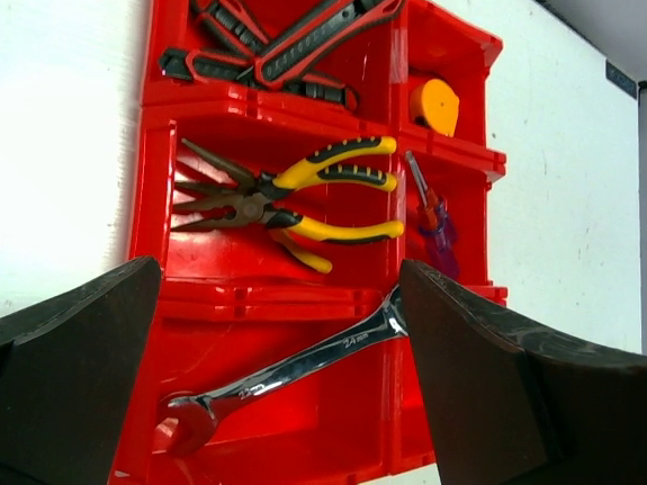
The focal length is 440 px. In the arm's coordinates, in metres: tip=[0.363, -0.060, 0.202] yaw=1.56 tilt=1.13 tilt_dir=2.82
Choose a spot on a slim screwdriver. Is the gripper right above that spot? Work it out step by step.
Slim screwdriver: at (438, 231)
Where the gripper would land: (140, 278)
Offset right in the image ≈ 0.234 m
Offset up in the image ≈ 0.043 m
Image right, in the arm's axes = (cos(yaw), sin(yaw)) = (cos(1.56), sin(1.56)) = (0.011, 1.000)
Image up, in the arm's axes = (-sin(yaw), cos(yaw)) = (-1.000, 0.011)
Move = offset right × image right + offset up × image up = 0.234 × (0.011, 1.000) + 0.043 × (-1.000, 0.011) = (-0.040, 0.234) m
Target = tip + move = (0.363, -0.060) + (-0.040, 0.234) = (0.323, 0.174) m
Distance to move = √((-0.040)² + 0.234²) = 0.237 m
Lined up (within 0.02 m)? 0.237 ≥ 0.02, so no
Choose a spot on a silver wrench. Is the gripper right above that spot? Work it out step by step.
Silver wrench: at (190, 420)
Where the gripper would land: (140, 278)
Offset right in the image ≈ 0.033 m
Offset up in the image ≈ -0.095 m
Image right, in the arm's axes = (cos(yaw), sin(yaw)) = (cos(1.56), sin(1.56)) = (0.011, 1.000)
Image up, in the arm's axes = (-sin(yaw), cos(yaw)) = (-1.000, 0.011)
Move = offset right × image right + offset up × image up = 0.033 × (0.011, 1.000) + (-0.095) × (-1.000, 0.011) = (0.095, 0.032) m
Target = tip + move = (0.363, -0.060) + (0.095, 0.032) = (0.458, -0.028) m
Distance to move = √(0.095² + 0.032²) = 0.100 m
Lined up (within 0.02 m)? 0.100 ≥ 0.02, so no
